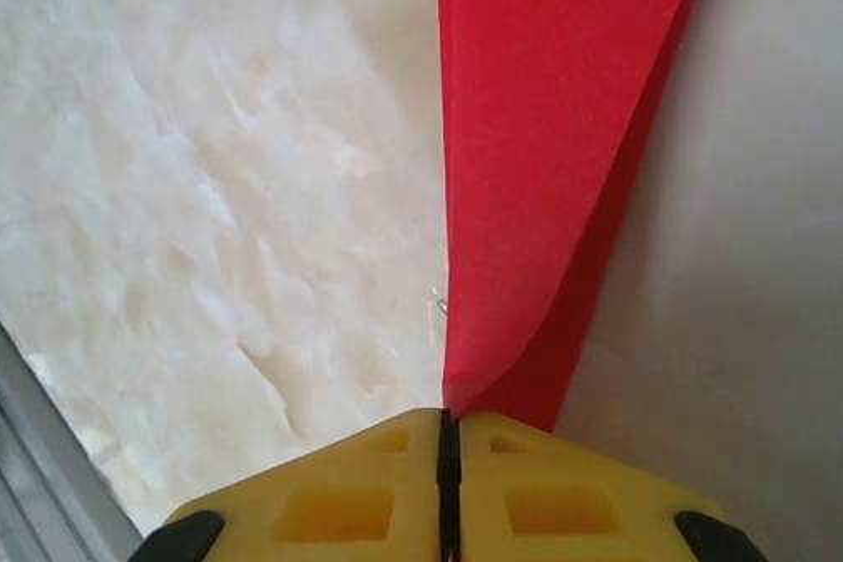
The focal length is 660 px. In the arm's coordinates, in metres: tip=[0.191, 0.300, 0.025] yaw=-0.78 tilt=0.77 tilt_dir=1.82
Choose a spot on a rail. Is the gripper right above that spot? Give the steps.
Rail: pixel (47, 449)
Spot straight below the gripper: (494, 419)
Error right in the picture ≈ -0.198 m
Error up in the picture ≈ -0.067 m
Picture right, in the arm's axes = (cos(yaw), sin(yaw)) = (cos(-0.78), sin(-0.78)) = (0.711, -0.703)
Picture up, in the arm's axes = (-sin(yaw), cos(yaw)) = (0.703, 0.711)
Move = error right × picture right + error up × picture up = -0.198 × (0.711, -0.703) + (-0.067) × (0.703, 0.711) = (-0.188, 0.092) m
Goal = tip + move = (0.191, 0.300) + (-0.188, 0.092) = (0.003, 0.392) m
Length of the move = √((-0.188)² + 0.092²) = 0.209 m
Lined up (within 0.02 m)? 0.209 ≥ 0.02, so no
